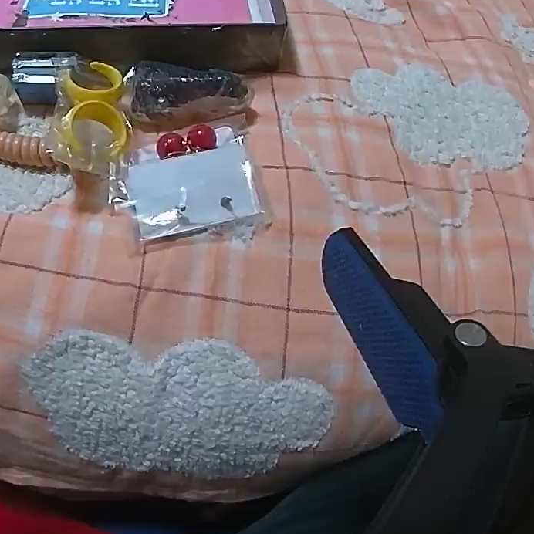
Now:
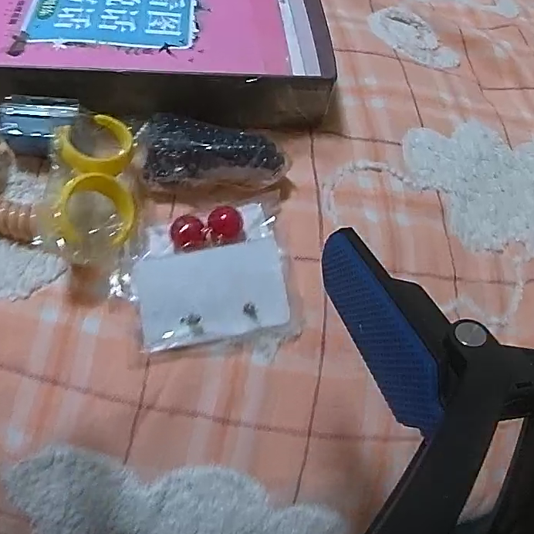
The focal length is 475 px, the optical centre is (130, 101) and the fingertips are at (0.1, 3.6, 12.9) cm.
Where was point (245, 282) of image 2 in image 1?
[220, 180]
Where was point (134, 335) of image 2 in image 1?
[132, 231]
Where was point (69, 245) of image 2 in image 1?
[75, 154]
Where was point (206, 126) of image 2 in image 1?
[182, 69]
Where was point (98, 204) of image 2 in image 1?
[97, 128]
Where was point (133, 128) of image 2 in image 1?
[122, 71]
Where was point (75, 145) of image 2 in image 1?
[75, 82]
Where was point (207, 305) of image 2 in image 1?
[190, 199]
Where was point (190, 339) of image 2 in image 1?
[178, 229]
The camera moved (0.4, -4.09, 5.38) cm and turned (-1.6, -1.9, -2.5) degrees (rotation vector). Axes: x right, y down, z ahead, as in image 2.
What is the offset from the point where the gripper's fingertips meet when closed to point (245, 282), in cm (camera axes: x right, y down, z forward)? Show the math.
Match in image 1: (220, 180)
Lens distortion: too large to triangulate
Depth ~ 18.9 cm
Right of the camera ~ 4.9 cm
Down from the camera ~ 7.7 cm
Offset = (right, down, depth) - fingertips = (4.9, 7.7, 18.9) - (0.1, 3.6, 12.9) = (4.8, 4.1, 6.0) cm
Would the fingertips close on that exact spot? no
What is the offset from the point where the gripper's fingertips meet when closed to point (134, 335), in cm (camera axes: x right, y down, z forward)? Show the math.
Match in image 1: (132, 231)
Lens distortion: too large to triangulate
Depth ~ 19.0 cm
Right of the camera ~ 0.2 cm
Down from the camera ~ 10.2 cm
Offset = (right, down, depth) - fingertips = (0.2, 10.2, 19.0) - (0.1, 3.6, 12.9) = (0.1, 6.6, 6.1) cm
Would the fingertips close on that exact spot? no
